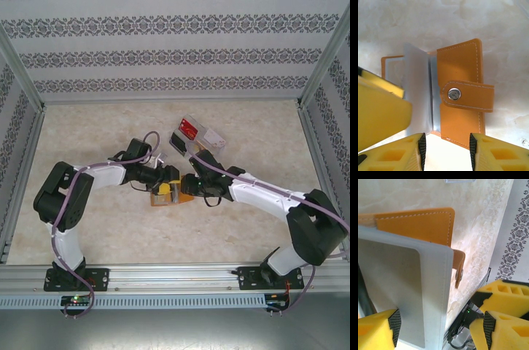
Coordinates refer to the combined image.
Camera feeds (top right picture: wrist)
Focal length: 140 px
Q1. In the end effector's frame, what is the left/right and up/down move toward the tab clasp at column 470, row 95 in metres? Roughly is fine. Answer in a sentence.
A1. Getting the TCP in line with the tab clasp at column 470, row 95 takes 0.02 meters right and 0.02 meters up.

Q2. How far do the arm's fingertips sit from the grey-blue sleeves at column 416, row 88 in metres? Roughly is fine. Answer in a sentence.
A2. From the fingertips, the distance to the grey-blue sleeves at column 416, row 88 comes to 0.07 meters.

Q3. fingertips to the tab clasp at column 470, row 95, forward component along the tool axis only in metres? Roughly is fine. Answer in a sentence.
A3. Counting only the direction the gripper points, the tab clasp at column 470, row 95 is ahead of the jaw tips by 0.03 meters.

